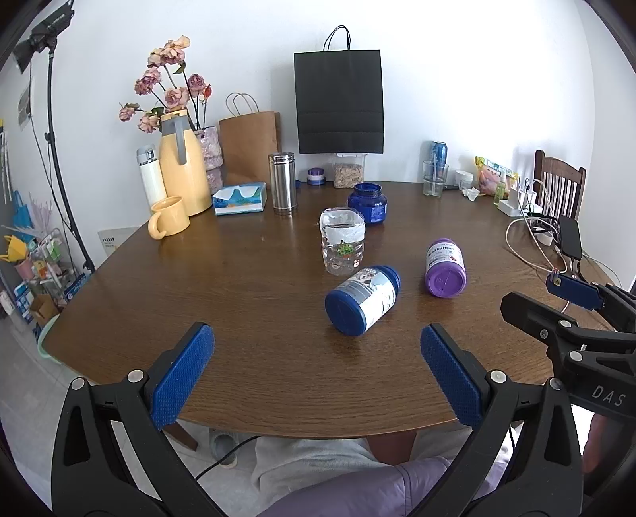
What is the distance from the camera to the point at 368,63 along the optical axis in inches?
20.34

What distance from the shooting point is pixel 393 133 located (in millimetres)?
739

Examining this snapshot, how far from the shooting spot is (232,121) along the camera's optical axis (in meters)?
0.689

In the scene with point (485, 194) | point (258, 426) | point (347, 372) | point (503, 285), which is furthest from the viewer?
point (485, 194)

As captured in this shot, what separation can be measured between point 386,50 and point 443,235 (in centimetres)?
63.4

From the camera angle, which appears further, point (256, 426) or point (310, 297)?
point (310, 297)

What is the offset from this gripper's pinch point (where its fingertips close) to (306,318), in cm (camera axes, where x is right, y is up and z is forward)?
(-1.2, -5.2, 18.6)

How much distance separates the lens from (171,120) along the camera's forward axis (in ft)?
1.594

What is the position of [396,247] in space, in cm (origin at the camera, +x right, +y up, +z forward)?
(15.4, 0.9, 45.2)

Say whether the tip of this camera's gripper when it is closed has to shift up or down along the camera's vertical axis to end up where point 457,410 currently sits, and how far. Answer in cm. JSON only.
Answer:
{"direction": "down", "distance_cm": 2.1}

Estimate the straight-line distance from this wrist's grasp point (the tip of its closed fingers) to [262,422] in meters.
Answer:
0.156

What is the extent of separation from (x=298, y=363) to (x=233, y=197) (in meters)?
0.453

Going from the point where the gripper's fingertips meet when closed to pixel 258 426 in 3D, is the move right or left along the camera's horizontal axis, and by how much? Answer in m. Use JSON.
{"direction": "left", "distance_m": 0.056}

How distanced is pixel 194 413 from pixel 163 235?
17.93 inches

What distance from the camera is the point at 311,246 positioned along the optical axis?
1.540 feet

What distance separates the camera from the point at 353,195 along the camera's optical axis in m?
0.518

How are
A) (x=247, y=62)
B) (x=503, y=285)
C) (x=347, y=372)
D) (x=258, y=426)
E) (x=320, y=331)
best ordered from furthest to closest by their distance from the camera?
(x=247, y=62) > (x=503, y=285) > (x=320, y=331) > (x=347, y=372) > (x=258, y=426)

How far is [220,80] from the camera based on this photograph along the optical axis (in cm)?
64.5

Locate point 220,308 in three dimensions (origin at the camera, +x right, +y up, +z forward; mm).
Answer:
(-139, -81, 333)

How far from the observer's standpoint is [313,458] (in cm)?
24.9

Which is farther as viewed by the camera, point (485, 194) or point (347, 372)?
point (485, 194)

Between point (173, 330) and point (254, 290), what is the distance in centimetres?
14.1

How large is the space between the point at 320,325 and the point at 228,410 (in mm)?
156

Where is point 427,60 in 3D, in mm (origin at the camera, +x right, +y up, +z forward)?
(378, 655, 574)

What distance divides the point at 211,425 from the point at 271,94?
0.859 metres

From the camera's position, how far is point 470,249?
0.437 meters

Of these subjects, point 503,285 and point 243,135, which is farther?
point 243,135
